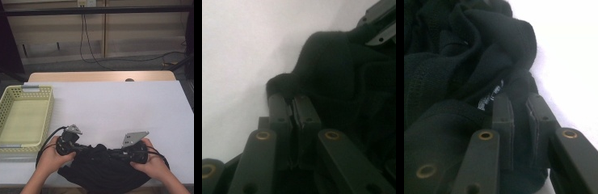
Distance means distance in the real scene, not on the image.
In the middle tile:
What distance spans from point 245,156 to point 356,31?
11.7cm

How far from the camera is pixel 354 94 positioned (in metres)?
0.105

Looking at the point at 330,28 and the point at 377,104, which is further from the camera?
the point at 330,28

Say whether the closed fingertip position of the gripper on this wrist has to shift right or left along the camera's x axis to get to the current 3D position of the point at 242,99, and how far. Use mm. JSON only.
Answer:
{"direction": "left", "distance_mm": 30}

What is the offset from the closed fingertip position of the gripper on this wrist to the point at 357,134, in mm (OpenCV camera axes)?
(44, 16, 2)

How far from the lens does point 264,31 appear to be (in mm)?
142

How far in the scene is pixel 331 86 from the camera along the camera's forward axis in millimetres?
104

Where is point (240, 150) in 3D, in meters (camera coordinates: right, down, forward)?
(-0.037, 0.033, 0.106)

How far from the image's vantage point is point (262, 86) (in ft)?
0.410

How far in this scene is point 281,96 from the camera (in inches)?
4.08

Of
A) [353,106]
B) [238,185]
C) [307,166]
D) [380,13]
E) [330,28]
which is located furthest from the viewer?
[330,28]

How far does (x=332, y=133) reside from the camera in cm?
7.6

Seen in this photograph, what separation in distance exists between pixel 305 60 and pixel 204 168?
7.9 cm

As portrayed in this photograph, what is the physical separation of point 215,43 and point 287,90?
0.218 ft

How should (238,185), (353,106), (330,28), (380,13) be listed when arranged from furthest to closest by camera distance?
(330,28) → (380,13) → (353,106) → (238,185)

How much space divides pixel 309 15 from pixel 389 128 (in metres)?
0.118

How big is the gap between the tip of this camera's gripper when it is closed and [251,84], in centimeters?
3.1

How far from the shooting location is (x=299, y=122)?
82 millimetres

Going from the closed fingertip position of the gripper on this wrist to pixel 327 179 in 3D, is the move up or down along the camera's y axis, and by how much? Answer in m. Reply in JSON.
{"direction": "down", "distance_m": 0.024}

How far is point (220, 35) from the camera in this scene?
0.409 feet

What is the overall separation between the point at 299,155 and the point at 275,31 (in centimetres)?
10.6

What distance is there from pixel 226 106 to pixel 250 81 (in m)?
0.025

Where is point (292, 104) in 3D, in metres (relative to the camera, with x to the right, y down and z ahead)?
(-0.004, 0.004, 0.100)

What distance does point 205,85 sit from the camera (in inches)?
4.30

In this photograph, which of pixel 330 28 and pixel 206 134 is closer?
pixel 206 134

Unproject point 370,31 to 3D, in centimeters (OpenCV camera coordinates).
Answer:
(4.9, -4.5, 13.1)

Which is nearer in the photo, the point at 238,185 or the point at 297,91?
the point at 238,185
